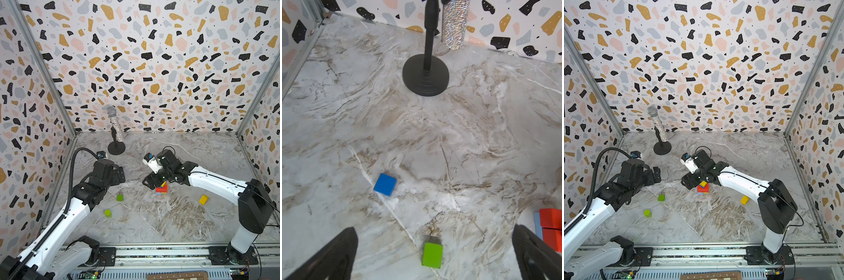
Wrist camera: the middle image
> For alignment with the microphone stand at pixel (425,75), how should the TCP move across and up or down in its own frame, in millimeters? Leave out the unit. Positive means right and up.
-21, 62
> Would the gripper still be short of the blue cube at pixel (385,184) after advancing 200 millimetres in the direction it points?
Nope
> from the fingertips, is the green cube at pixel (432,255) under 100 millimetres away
Nope
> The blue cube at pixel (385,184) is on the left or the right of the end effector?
left
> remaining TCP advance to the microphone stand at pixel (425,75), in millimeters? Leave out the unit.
342
